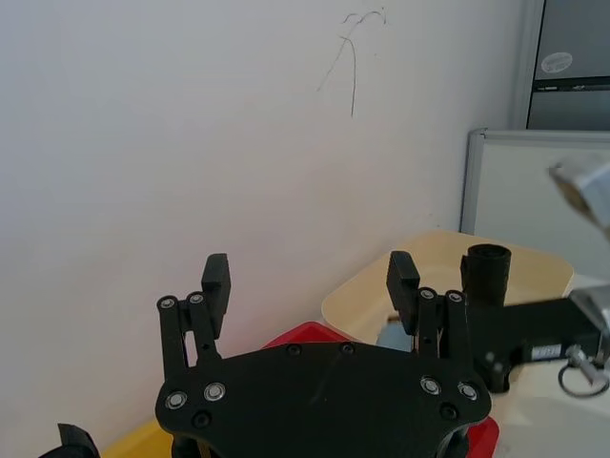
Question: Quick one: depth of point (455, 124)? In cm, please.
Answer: 77.3 centimetres

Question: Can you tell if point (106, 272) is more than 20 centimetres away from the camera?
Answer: yes

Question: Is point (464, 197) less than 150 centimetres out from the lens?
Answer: yes

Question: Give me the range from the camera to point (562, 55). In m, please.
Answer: 0.779 metres

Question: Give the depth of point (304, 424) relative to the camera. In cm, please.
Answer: 10.7 centimetres

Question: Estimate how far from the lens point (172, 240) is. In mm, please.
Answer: 393 millimetres

